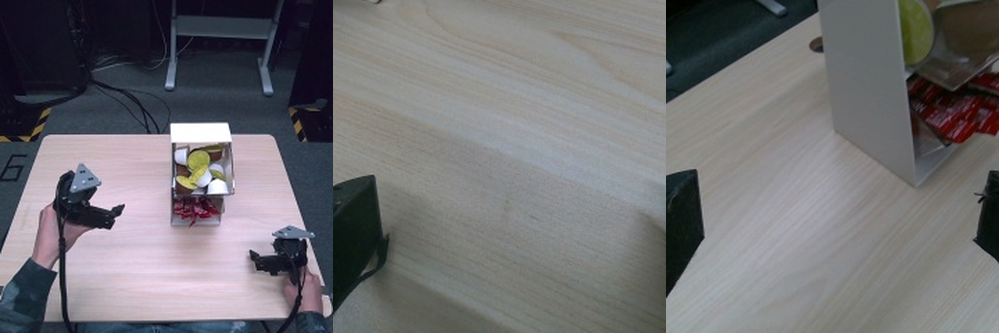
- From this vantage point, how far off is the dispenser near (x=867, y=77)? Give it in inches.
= 11
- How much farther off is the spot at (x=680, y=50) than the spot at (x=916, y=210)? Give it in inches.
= 53
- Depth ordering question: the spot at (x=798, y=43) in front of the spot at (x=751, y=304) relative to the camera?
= no
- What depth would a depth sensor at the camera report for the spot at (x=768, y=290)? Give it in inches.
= 11
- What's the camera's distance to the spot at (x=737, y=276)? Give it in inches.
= 11
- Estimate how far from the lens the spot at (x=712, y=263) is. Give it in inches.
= 12
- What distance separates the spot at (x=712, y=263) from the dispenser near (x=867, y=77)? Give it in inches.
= 9
